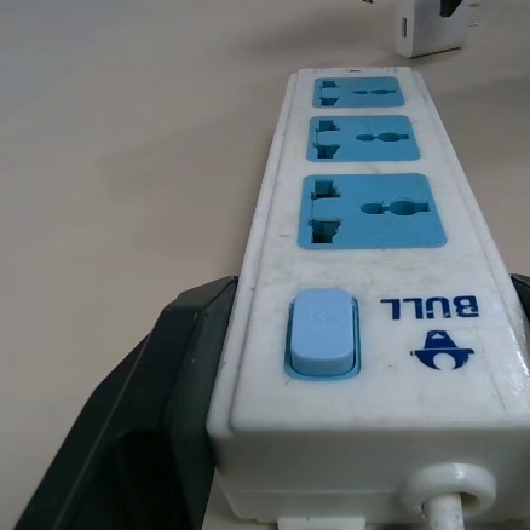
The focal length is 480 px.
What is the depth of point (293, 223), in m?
0.116
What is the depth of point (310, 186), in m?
0.131
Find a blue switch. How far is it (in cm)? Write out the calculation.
Position in the image: (323, 343)
Endpoints: (288, 333), (357, 333)
Span in the image = 357 − 288 = 69 px
Physical span ≈ 1.1 cm
Depth = focal length × physical span ÷ span in the image = 480 × 1.1 ÷ 69 = 7.7 cm
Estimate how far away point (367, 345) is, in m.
0.082
